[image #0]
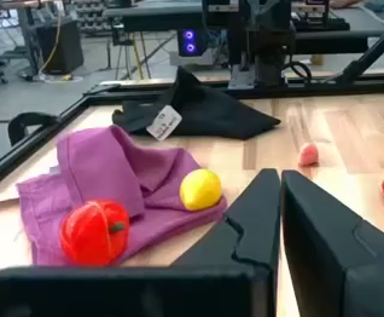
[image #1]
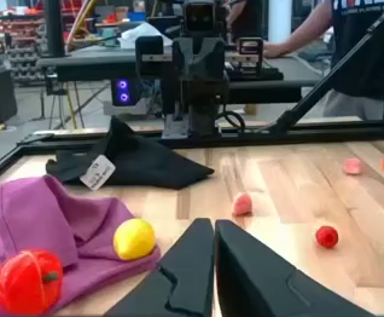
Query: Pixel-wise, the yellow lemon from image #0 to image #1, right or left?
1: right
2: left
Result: 2: left
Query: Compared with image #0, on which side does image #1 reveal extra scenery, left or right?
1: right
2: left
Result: 1: right
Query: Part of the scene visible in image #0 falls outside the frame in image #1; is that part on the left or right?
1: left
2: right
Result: 1: left
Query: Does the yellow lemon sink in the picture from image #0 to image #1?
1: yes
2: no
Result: 1: yes
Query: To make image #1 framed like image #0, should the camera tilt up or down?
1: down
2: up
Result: 1: down
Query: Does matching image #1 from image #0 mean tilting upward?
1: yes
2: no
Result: 1: yes
